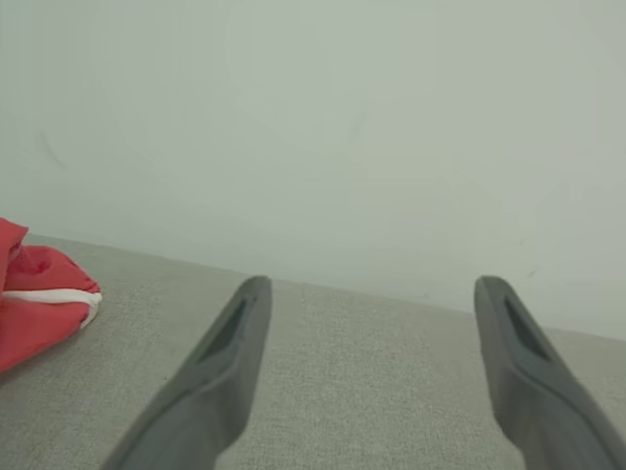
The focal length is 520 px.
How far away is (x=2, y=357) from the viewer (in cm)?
27.2

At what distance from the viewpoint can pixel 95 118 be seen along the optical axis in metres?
0.542

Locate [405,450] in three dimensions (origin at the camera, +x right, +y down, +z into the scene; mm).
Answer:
(52, 122, 284)

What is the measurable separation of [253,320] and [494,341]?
4.3 cm

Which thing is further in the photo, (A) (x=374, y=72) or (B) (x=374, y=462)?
(A) (x=374, y=72)

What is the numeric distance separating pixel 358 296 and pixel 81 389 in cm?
23.7

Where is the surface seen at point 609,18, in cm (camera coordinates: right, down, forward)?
(30.3, -22.3, 49.3)

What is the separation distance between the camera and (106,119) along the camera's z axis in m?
0.543

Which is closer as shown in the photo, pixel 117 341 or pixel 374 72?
pixel 117 341

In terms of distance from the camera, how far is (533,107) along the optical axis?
53.0cm

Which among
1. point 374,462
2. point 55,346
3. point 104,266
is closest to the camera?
point 374,462

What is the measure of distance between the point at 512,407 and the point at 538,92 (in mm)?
524

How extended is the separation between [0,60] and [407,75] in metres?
0.397

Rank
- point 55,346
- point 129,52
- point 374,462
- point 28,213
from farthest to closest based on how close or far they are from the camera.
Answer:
1. point 28,213
2. point 129,52
3. point 55,346
4. point 374,462

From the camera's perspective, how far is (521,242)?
1.957 ft

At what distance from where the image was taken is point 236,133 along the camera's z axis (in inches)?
21.51

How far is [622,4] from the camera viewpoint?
0.488m

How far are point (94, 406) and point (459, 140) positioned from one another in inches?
16.86

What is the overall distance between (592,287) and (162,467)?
673mm

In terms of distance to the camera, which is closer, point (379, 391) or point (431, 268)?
point (379, 391)

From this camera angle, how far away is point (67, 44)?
1.685 feet

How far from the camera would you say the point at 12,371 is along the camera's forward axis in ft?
0.955

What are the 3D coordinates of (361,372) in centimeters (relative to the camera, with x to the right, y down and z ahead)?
(3.2, 9.3, 34.2)
